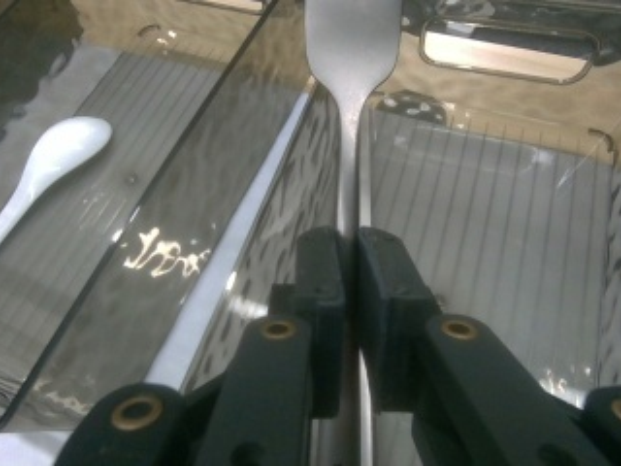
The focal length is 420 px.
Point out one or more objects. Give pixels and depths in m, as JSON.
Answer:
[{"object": "metal utensil", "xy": [350, 59], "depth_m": 0.133}, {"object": "white ceramic spoon", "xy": [22, 199], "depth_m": 0.259}]

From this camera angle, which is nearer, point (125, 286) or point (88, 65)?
point (125, 286)

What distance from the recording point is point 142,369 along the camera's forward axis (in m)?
0.209

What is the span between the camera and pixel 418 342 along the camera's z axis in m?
0.071

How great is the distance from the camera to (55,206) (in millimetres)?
265

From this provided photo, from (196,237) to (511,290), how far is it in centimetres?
16.1

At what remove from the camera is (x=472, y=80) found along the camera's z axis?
0.800 feet

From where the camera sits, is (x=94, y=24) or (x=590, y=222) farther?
(x=94, y=24)

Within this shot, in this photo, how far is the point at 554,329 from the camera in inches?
7.90

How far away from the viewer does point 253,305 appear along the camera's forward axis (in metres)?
0.171

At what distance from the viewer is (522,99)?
0.241 meters

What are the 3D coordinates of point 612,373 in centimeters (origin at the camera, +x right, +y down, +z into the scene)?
(12.8, 6.0, 17.9)

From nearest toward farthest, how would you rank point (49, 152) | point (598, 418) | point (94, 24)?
point (598, 418) < point (49, 152) < point (94, 24)

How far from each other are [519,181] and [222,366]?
18.7cm

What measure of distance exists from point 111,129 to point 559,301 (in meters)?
0.288

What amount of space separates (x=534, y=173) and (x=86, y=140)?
0.894ft

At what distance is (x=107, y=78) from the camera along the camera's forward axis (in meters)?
0.307

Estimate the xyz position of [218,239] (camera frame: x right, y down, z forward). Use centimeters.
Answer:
(-5.2, 0.4, 23.9)
